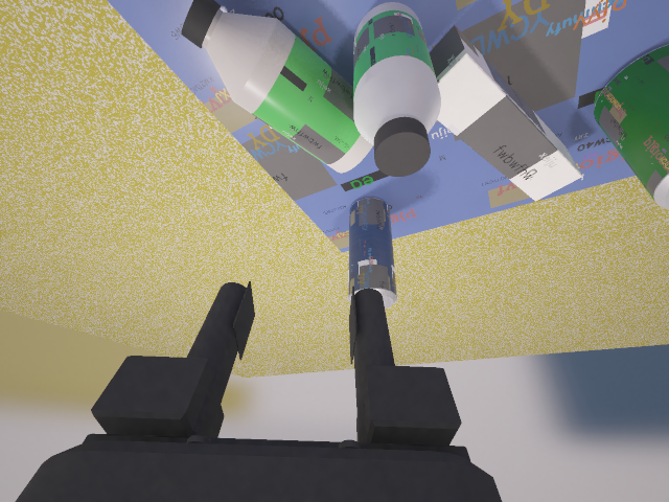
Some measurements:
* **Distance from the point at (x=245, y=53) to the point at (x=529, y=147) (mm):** 238
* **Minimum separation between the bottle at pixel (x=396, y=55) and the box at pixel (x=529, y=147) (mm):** 5
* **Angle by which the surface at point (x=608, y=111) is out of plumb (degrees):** 0
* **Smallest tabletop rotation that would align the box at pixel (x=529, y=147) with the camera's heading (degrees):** 56
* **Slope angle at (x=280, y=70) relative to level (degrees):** 39
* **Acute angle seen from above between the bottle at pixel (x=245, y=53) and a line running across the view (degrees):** 40
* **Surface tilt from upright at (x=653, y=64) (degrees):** 0
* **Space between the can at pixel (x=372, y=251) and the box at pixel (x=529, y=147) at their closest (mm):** 127
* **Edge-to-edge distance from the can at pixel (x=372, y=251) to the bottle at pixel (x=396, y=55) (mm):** 144
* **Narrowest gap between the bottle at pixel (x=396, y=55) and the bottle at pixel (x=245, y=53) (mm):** 6
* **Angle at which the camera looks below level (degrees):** 33
